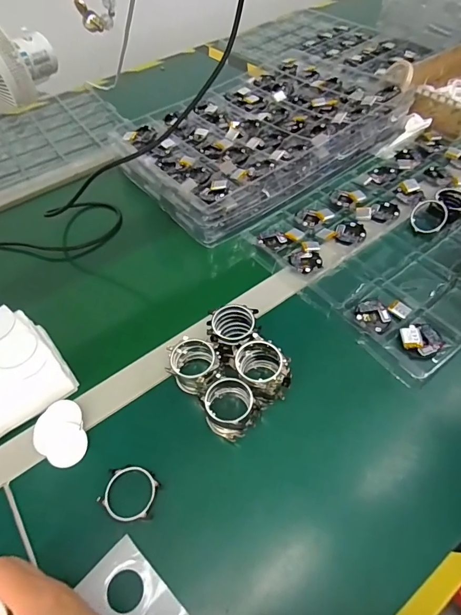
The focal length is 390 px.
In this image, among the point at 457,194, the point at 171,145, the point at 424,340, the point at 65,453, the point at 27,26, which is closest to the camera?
the point at 65,453

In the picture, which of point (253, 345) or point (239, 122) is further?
point (239, 122)

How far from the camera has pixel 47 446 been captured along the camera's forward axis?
0.39 metres

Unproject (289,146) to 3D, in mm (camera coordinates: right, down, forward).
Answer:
(91, -249, 613)

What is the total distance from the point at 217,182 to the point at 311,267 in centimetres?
18.5

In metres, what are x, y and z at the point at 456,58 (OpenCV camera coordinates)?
(0.454, -0.502, 0.795)

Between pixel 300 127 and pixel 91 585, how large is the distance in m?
0.66

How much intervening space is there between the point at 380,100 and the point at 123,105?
528 mm

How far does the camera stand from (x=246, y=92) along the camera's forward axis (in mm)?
746

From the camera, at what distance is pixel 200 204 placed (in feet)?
1.74

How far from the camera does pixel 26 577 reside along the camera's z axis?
0.27m

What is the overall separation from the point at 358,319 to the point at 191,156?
0.37m

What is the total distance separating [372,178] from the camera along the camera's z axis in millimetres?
624

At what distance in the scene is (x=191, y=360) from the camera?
440 millimetres

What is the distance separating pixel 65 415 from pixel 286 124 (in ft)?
1.82

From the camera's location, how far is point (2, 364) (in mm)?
403

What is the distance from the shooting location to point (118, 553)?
0.33 metres

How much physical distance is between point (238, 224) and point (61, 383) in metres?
0.33

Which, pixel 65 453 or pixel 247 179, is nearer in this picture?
pixel 65 453

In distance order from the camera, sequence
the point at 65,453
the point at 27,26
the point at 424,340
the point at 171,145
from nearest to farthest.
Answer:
the point at 65,453, the point at 424,340, the point at 171,145, the point at 27,26

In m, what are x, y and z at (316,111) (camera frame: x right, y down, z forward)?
(0.146, -0.336, 0.676)

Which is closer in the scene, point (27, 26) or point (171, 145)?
point (171, 145)

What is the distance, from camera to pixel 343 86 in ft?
2.32
